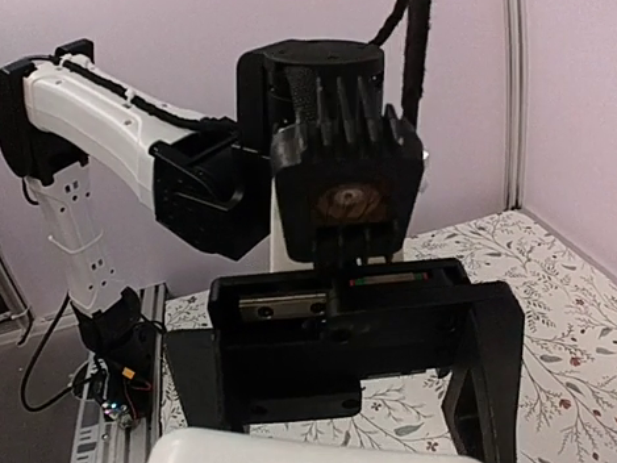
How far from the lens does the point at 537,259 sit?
69.2 cm

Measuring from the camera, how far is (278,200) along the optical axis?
0.117 m

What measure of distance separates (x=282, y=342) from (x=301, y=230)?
0.186 ft

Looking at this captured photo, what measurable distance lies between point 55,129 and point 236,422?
0.305m

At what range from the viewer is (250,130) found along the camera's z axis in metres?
0.227

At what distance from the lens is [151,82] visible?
64.6 cm

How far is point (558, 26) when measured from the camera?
629 millimetres

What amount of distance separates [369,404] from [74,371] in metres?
0.462

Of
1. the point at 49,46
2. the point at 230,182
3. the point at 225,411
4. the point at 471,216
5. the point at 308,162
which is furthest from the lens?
the point at 471,216

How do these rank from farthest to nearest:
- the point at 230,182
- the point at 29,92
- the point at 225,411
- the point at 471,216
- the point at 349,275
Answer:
the point at 471,216 > the point at 29,92 > the point at 230,182 > the point at 349,275 > the point at 225,411

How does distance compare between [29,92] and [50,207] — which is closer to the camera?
[29,92]

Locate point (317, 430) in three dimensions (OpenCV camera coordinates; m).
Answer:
(0.010, 0.228, 0.480)

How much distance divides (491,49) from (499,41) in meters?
0.025

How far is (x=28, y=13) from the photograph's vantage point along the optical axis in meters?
0.541

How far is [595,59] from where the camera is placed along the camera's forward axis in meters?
0.572

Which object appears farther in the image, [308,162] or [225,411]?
[225,411]

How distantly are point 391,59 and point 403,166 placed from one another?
2.244ft

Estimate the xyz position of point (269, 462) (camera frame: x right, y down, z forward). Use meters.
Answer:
(-0.006, 0.033, 0.059)

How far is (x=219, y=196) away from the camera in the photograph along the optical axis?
247mm

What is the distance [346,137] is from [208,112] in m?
0.637

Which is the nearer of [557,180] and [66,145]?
[66,145]

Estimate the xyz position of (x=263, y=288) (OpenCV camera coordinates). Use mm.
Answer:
(-17, 21, 168)

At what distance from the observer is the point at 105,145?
300 millimetres
